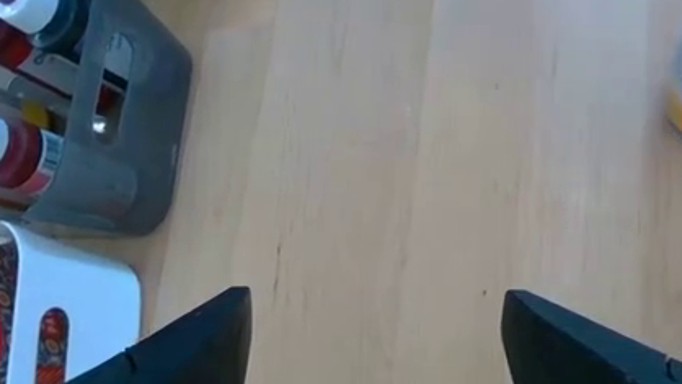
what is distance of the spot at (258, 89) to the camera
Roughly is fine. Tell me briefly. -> 12 inches or so.
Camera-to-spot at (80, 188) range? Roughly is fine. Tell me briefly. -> Somewhere near 10 inches.
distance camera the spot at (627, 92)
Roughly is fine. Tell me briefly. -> 9 inches, roughly.
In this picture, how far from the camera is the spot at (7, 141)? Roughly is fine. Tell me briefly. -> It's 9 inches away.
